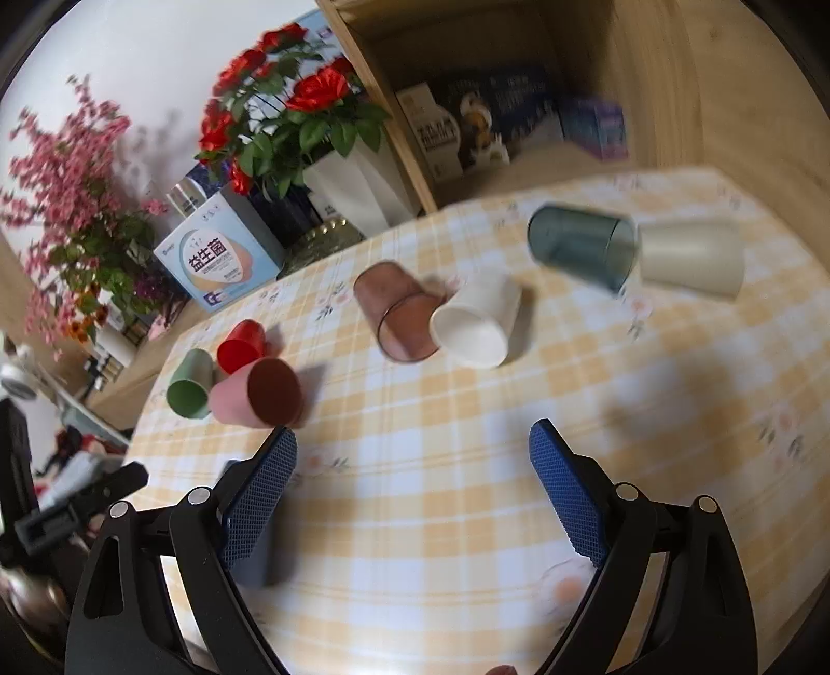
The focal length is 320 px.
To avoid crossing, the arm entering from the image's right edge should take which object, the teal cup at pixel [185, 376] or the brown cup at pixel [396, 306]?
=> The brown cup
To back away from the teal cup at pixel [185, 376], should the gripper move toward the right or left side of the image?
=> Right
